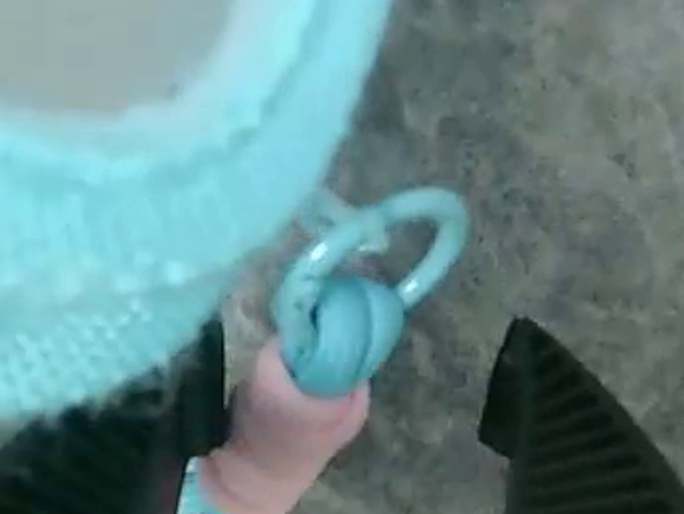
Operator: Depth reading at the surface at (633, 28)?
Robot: 14.7 cm.
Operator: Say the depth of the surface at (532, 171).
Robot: 14.7 cm.
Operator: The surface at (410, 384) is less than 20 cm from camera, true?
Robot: Yes.
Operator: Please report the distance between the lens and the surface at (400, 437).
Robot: 14.8 cm.
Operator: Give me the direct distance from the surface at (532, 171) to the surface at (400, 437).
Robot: 4.9 cm.
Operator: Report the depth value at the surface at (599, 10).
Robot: 14.6 cm.
